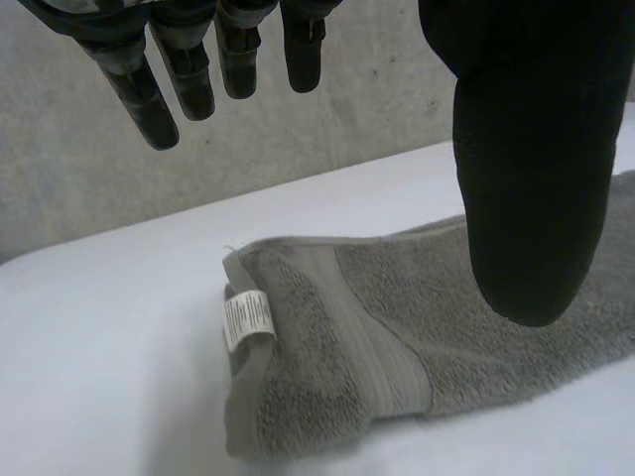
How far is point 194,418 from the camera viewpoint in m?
0.239

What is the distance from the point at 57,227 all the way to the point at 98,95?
0.704 ft

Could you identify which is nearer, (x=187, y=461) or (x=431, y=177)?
(x=187, y=461)

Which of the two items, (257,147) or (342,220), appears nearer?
(342,220)

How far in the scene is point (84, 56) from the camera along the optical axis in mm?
537

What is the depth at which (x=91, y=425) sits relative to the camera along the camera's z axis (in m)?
0.247

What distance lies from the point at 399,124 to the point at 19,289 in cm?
64.2

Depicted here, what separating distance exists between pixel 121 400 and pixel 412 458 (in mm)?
194

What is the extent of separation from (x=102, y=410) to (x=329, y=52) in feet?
1.958

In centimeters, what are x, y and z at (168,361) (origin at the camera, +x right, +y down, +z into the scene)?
(-11.4, 9.1, 29.4)

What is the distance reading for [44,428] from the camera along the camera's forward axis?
0.825 ft

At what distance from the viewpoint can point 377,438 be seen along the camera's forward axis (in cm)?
20.9

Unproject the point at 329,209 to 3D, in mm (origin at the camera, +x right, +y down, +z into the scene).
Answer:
(16, -44, 538)

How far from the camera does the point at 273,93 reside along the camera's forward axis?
25.06 inches

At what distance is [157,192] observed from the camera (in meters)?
0.633

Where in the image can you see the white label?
(246, 319)

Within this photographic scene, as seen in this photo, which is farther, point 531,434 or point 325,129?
point 325,129

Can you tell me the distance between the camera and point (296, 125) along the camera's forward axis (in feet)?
2.189
